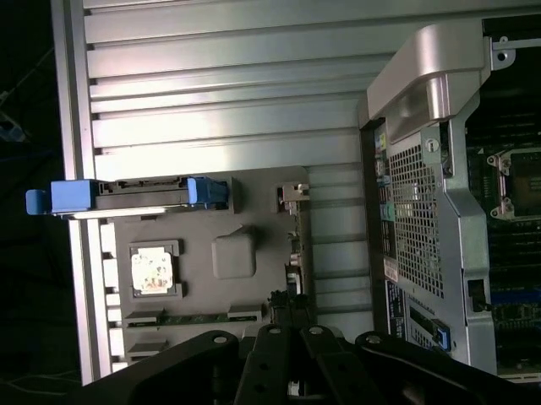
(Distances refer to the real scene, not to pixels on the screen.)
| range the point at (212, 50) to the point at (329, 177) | 194mm. |
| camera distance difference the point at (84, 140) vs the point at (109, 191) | 158mm. |
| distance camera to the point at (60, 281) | 1226mm. |
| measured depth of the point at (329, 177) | 370mm. |
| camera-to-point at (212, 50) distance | 373mm. |
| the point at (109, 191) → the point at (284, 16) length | 279mm. |
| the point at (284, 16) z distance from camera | 368mm. |
